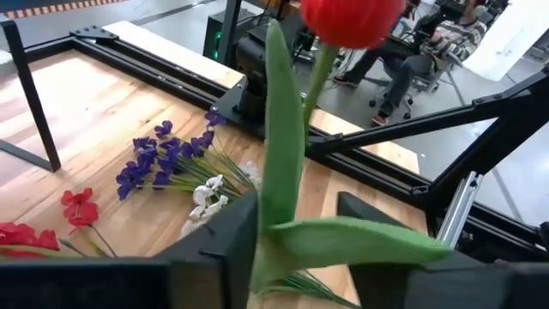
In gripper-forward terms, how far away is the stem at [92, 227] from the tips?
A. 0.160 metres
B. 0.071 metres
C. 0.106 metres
A. 0.160 metres

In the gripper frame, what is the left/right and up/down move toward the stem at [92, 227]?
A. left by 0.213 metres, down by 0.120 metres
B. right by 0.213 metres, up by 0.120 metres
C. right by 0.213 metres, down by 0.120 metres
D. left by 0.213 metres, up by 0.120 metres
A. left by 0.213 metres, down by 0.120 metres

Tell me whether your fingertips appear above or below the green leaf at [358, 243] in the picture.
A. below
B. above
B. above

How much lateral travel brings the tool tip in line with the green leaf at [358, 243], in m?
Right by 0.014 metres.

